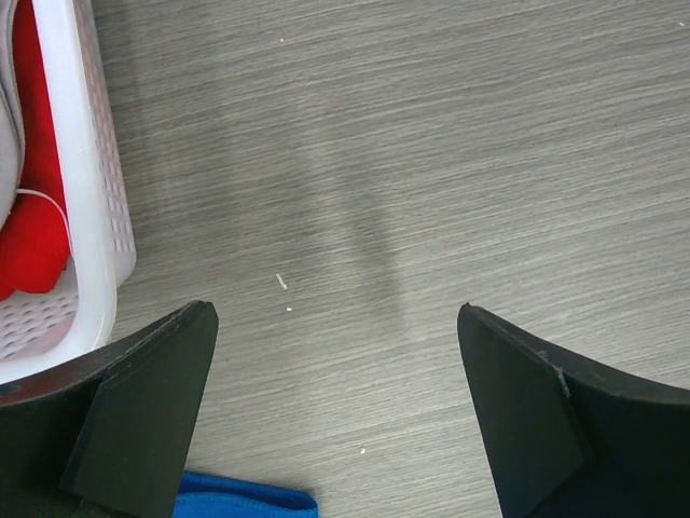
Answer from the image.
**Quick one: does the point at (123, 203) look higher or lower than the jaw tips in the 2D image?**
Higher.

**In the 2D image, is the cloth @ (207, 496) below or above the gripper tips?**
Below.

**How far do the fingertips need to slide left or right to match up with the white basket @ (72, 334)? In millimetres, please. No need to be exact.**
Left 97 mm.

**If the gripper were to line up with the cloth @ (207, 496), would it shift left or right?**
Left.

